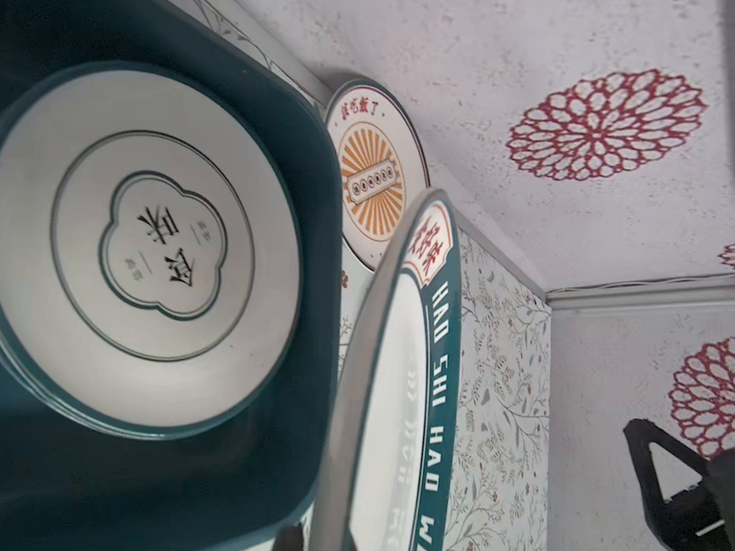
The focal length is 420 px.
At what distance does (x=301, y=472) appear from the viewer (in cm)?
24.9

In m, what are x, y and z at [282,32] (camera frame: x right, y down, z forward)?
(-0.079, -0.203, 0.382)

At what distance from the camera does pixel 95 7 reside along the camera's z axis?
7.36 inches

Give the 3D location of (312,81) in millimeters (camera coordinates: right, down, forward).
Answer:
(-56, -170, 402)

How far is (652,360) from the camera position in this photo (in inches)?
31.91

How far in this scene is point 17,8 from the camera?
0.596 feet

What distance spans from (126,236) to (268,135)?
0.381 feet

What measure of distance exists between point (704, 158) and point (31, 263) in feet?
2.040

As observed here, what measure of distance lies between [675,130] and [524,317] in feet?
1.128

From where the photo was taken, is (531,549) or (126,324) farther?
(531,549)

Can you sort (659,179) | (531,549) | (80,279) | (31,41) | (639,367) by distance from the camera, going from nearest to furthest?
(80,279) < (31,41) < (659,179) < (531,549) < (639,367)

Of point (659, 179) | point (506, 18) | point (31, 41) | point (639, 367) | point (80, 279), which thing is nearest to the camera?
point (80, 279)

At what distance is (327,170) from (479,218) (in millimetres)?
420

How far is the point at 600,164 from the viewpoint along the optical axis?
1.758 ft

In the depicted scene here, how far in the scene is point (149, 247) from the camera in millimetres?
209

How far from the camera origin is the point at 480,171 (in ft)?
1.857

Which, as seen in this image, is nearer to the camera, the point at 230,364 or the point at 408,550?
the point at 408,550

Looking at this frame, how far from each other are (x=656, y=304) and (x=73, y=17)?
3.067ft

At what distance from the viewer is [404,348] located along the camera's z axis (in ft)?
0.590

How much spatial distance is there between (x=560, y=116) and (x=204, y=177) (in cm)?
38.5

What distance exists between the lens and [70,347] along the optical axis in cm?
16.4

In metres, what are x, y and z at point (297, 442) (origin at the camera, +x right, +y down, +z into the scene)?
(-0.048, 0.103, 0.262)
